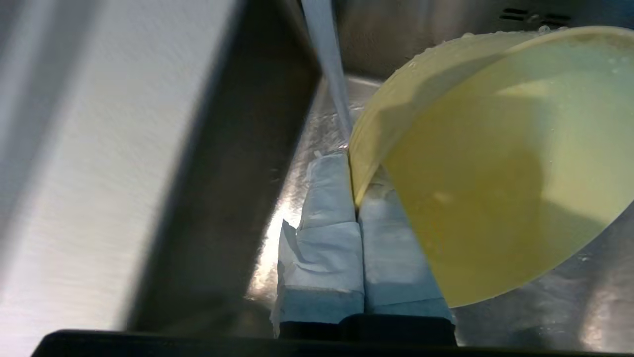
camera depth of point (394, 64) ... 425 mm
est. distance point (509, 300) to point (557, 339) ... 69 mm
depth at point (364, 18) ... 356 mm
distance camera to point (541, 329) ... 397 mm
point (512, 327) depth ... 405 mm
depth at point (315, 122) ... 500 mm
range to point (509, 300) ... 409 mm
